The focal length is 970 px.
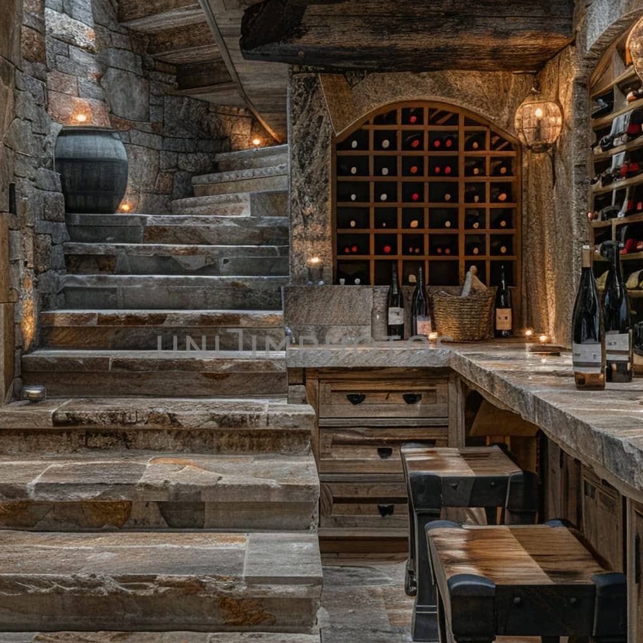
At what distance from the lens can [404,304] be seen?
5.23m

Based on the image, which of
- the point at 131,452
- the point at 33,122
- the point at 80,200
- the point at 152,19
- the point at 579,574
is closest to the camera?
the point at 579,574

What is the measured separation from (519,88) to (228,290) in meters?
1.90

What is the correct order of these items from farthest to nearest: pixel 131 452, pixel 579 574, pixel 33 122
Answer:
pixel 33 122 > pixel 131 452 > pixel 579 574

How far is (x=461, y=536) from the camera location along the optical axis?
2.47 metres

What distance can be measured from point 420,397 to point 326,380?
0.45m

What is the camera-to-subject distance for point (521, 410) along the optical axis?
2.63 meters

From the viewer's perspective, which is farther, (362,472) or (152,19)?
(152,19)

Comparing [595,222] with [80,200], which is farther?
[80,200]

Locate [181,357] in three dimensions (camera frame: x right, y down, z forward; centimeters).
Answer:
(-64, 17, 440)

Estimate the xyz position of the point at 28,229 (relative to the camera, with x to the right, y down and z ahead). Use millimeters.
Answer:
(-1376, -434, 4522)

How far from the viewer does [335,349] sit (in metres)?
4.44

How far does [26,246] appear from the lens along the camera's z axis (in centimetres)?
450

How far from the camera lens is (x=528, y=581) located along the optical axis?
207 centimetres

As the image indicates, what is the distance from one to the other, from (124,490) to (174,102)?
598cm

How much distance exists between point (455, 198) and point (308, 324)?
107 cm

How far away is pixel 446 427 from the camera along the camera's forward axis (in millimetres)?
4533

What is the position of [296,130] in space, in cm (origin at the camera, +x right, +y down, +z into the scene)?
(-13, -101, 516)

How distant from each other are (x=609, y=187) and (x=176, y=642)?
8.43 feet

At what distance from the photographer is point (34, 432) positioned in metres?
3.89

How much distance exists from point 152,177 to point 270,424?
486 cm

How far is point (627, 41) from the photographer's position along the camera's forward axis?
140 inches

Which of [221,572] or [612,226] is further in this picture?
[612,226]
